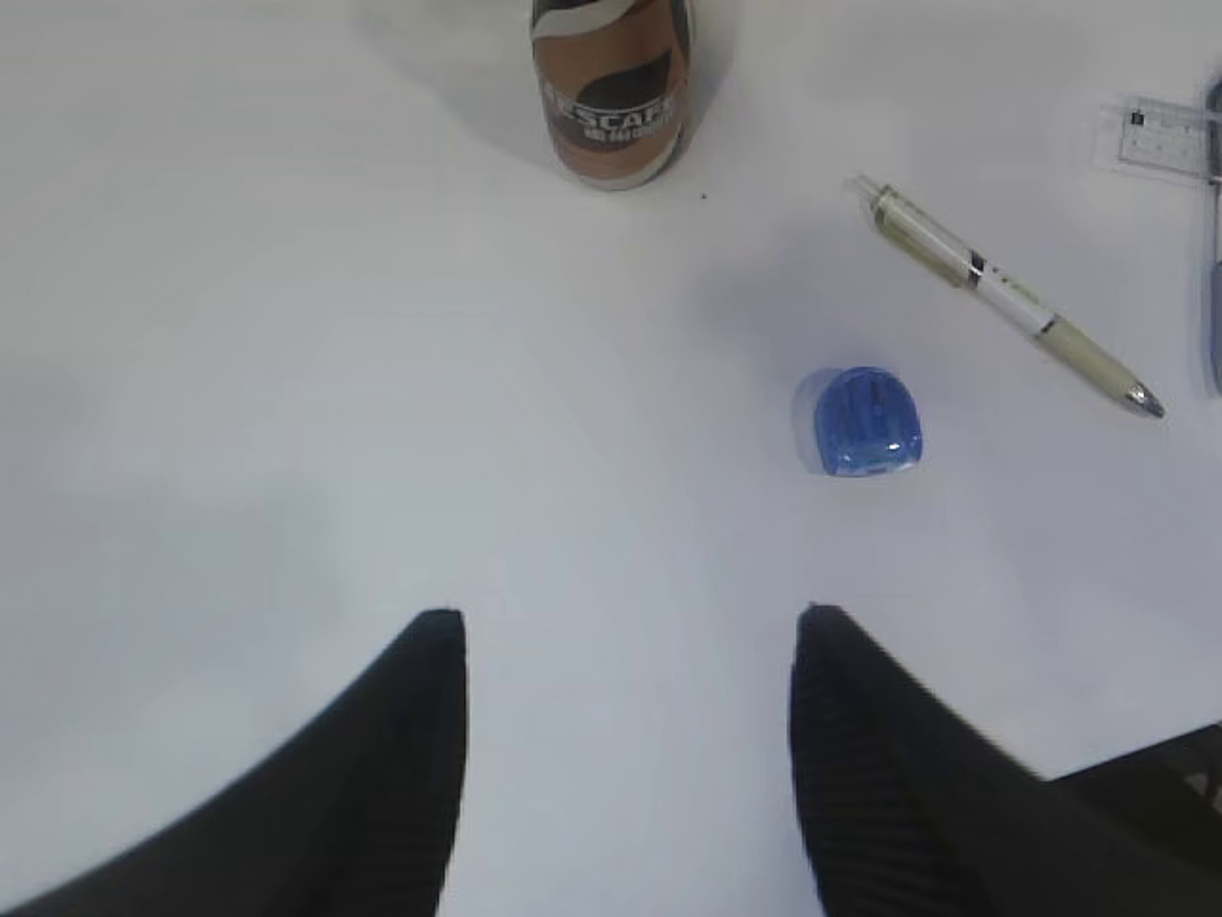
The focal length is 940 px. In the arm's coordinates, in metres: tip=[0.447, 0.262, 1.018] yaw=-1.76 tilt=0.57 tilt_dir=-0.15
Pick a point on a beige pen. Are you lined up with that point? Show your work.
Beige pen: pixel (902, 220)
Spot straight below the gripper: (637, 637)
Error right in the image: about 0.105 m
Error up in the image: about 0.165 m
Image right, in the arm's axes = (cos(yaw), sin(yaw)) = (cos(-1.76), sin(-1.76)) = (-0.188, -0.982)
Image up, in the arm's axes = (-sin(yaw), cos(yaw)) = (0.982, -0.188)
Move = error right * image right + error up * image up = 0.105 * (-0.188, -0.982) + 0.165 * (0.982, -0.188) = (0.142, -0.134) m
New position = tip + move = (0.447, 0.262) + (0.142, -0.134) = (0.589, 0.128) m
Length of the move = sqrt(0.142^2 + (-0.134)^2) = 0.195 m
Lined up (within 0.02 m)? 0.195 >= 0.02, so no
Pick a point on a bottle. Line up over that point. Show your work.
Bottle: pixel (613, 58)
Spot straight below the gripper: (637, 637)
Error right in the image: about -0.008 m
Error up in the image: about 0.185 m
Image right, in the arm's axes = (cos(yaw), sin(yaw)) = (cos(-1.76), sin(-1.76)) = (-0.188, -0.982)
Image up, in the arm's axes = (-sin(yaw), cos(yaw)) = (0.982, -0.188)
Move = error right * image right + error up * image up = -0.008 * (-0.188, -0.982) + 0.185 * (0.982, -0.188) = (0.183, -0.027) m
New position = tip + move = (0.447, 0.262) + (0.183, -0.027) = (0.630, 0.235) m
Length of the move = sqrt(0.183^2 + (-0.027)^2) = 0.185 m
Lined up to begin with (within 0.02 m)? 0.185 >= 0.02, so no
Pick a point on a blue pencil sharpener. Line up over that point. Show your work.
Blue pencil sharpener: pixel (867, 425)
Spot straight below the gripper: (637, 637)
Error right in the image: about 0.086 m
Error up in the image: about 0.080 m
Image right, in the arm's axes = (cos(yaw), sin(yaw)) = (cos(-1.76), sin(-1.76)) = (-0.188, -0.982)
Image up, in the arm's axes = (-sin(yaw), cos(yaw)) = (0.982, -0.188)
Move = error right * image right + error up * image up = 0.086 * (-0.188, -0.982) + 0.080 * (0.982, -0.188) = (0.062, -0.099) m
New position = tip + move = (0.447, 0.262) + (0.062, -0.099) = (0.509, 0.163) m
Length of the move = sqrt(0.062^2 + (-0.099)^2) = 0.117 m
Lined up to begin with (within 0.02 m)? 0.117 >= 0.02, so no
